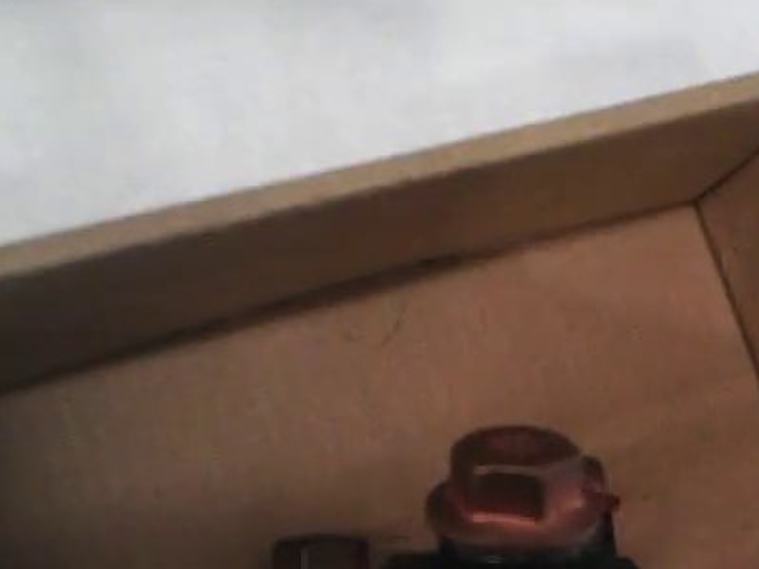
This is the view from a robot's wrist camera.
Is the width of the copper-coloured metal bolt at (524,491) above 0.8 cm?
yes

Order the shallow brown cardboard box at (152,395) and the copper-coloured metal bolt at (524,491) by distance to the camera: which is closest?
the copper-coloured metal bolt

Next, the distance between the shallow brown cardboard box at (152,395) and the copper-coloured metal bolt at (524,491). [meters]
about 0.096 m

